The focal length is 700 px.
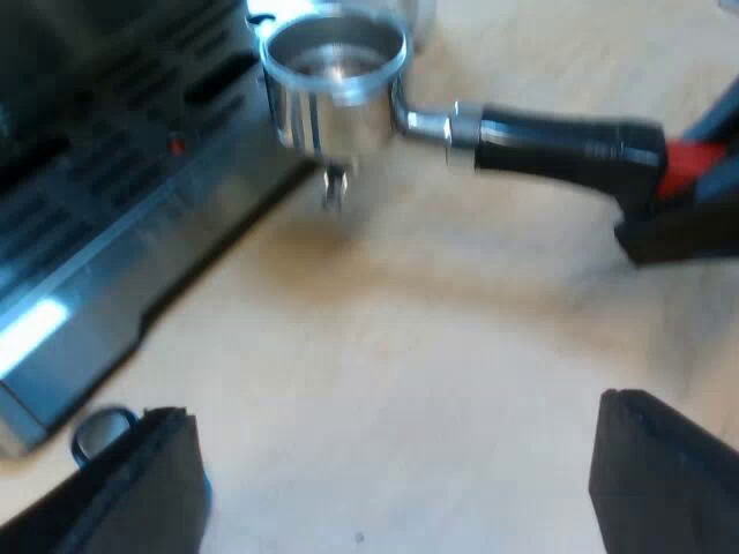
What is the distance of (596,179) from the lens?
27.7cm

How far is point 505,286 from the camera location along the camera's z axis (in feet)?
1.24

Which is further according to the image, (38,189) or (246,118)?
(246,118)

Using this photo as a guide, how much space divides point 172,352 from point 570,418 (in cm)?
19.8

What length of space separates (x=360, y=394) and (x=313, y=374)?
26 mm

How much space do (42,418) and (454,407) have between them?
18.5 cm

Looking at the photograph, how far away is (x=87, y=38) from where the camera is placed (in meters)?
0.40

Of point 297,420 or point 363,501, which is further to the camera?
point 297,420

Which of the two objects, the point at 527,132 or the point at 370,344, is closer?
the point at 527,132

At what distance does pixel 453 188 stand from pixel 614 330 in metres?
0.13

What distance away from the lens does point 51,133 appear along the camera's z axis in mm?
370

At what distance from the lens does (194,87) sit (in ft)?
1.29

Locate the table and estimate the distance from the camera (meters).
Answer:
(439, 335), 0.360 meters

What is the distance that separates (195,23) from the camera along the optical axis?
42.9cm

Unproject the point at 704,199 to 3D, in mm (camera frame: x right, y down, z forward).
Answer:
(117, -34, 254)

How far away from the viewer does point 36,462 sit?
31.9 cm

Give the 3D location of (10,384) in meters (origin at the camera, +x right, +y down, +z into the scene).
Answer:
(-0.152, 0.037, 0.291)

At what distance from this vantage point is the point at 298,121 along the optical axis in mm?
288

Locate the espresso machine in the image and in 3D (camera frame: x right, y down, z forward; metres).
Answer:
(104, 208), at (-0.131, -0.041, 0.336)

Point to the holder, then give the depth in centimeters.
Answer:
[335,87], 27.1 centimeters
